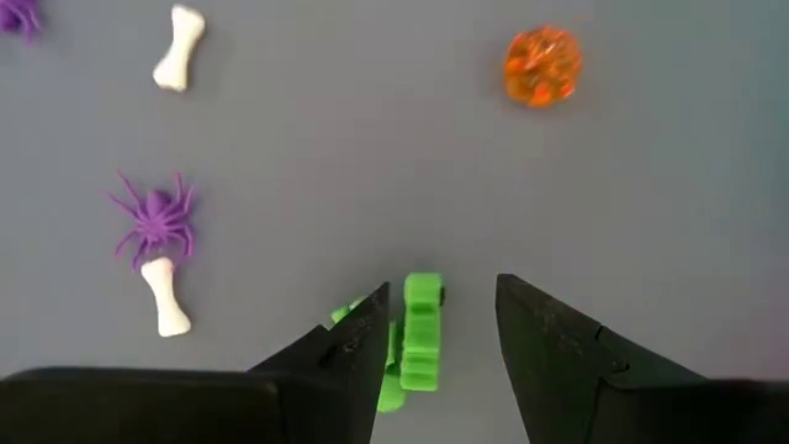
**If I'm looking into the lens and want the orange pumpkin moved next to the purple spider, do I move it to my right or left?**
right

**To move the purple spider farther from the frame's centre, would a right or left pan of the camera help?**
right

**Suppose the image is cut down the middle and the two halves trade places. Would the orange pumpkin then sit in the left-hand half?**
yes

